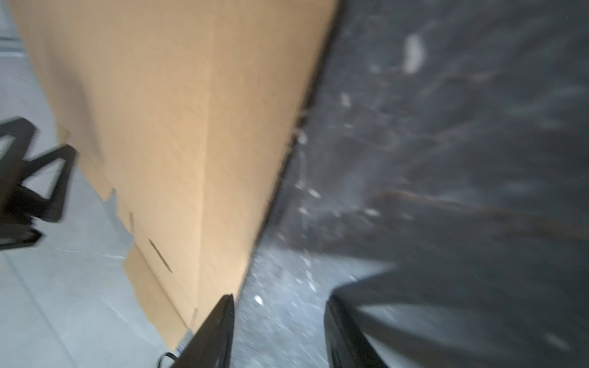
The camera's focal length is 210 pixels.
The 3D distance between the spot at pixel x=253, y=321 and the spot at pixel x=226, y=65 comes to 15.8 centimetres.
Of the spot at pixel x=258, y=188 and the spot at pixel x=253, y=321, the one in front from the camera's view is the spot at pixel x=258, y=188.
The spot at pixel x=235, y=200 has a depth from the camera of 11.1 centimetres.
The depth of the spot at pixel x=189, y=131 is 11.0 centimetres.
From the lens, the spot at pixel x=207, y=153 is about 10.9 centimetres away.
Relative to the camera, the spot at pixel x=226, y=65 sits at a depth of 7.9 centimetres.
